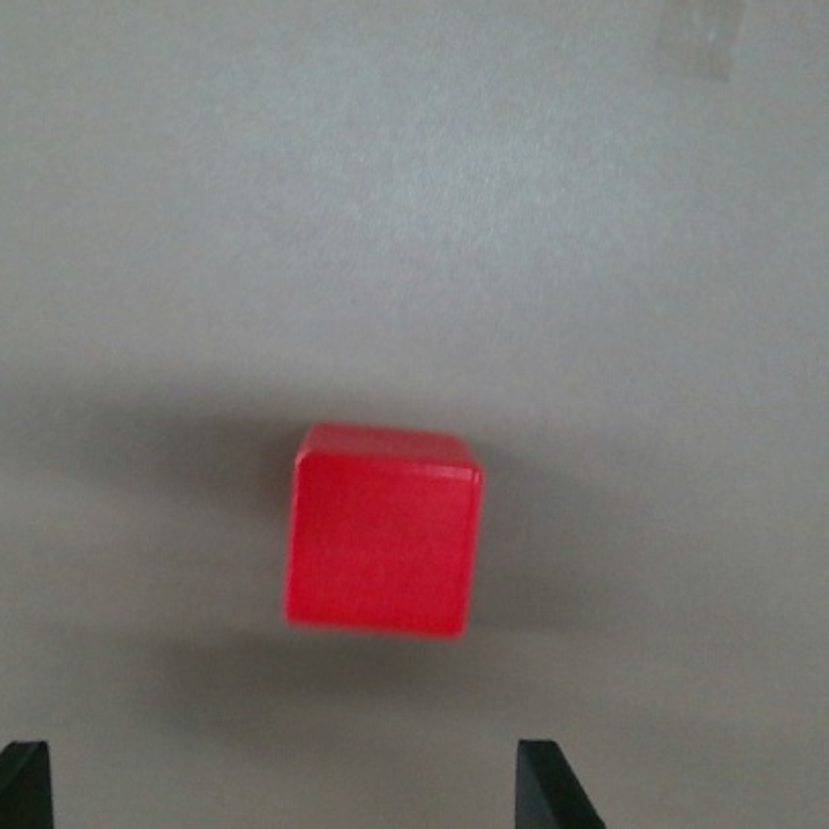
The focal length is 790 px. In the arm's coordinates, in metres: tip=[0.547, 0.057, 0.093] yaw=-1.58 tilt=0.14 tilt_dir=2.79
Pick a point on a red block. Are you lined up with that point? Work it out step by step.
Red block: at (383, 498)
Going straight down, the gripper lands at: (317, 579)
Error right in the image ≈ 0.022 m
Error up in the image ≈ 0.041 m
Image right, in the arm's axes = (cos(yaw), sin(yaw)) = (cos(-1.58), sin(-1.58)) = (-0.009, -1.000)
Image up, in the arm's axes = (-sin(yaw), cos(yaw)) = (1.000, -0.009)
Move = error right · image right + error up · image up = 0.022 · (-0.009, -1.000) + 0.041 · (1.000, -0.009) = (0.041, -0.022) m
New position = tip + move = (0.547, 0.057) + (0.041, -0.022) = (0.588, 0.035) m
Length of the move = √(0.041² + (-0.022)²) = 0.047 m
Lined up (within 0.02 m)? 0.047 ≥ 0.02, so no
